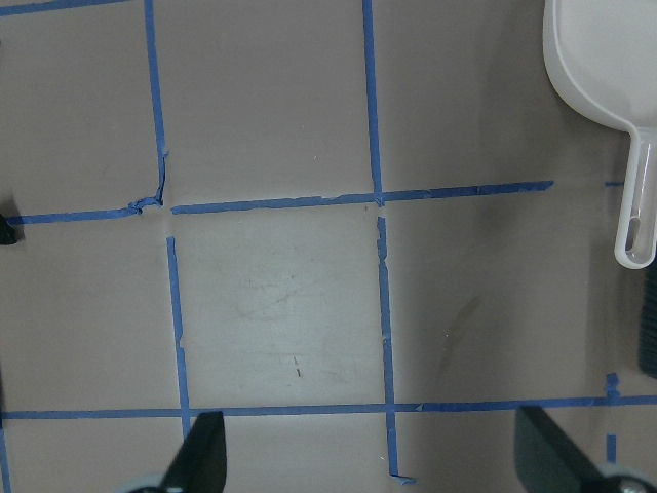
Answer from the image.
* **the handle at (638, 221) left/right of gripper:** right
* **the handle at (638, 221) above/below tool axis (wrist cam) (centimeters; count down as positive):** -5.1
